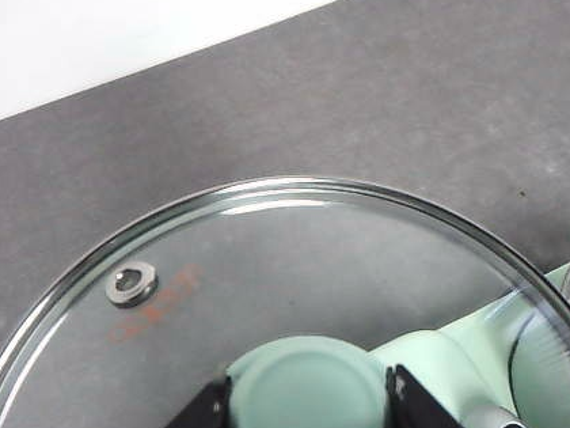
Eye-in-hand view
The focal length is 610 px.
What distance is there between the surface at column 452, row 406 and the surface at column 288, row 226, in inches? 7.4 in.
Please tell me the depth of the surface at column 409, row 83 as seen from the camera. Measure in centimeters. 59.9 cm.
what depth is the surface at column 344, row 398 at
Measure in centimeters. 10.7 cm.
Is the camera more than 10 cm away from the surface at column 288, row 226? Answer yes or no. Yes.
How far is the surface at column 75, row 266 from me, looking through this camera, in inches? 6.7 in.
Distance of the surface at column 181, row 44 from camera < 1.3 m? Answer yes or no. Yes.
